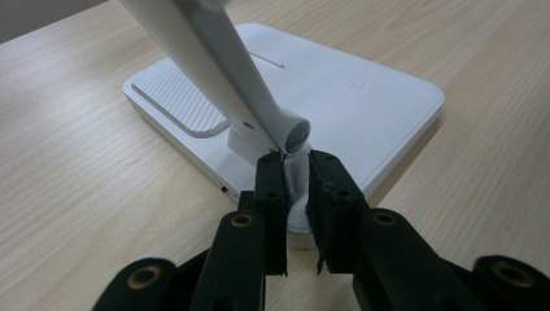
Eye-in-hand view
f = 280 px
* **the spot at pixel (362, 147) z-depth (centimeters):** 13.2
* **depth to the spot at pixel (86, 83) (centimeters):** 23.3
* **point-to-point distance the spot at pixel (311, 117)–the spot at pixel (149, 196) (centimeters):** 9.5
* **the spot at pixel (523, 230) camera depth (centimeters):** 11.3
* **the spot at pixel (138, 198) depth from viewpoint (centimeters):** 14.8
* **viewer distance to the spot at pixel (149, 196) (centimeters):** 14.8
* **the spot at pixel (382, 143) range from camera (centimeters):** 13.3
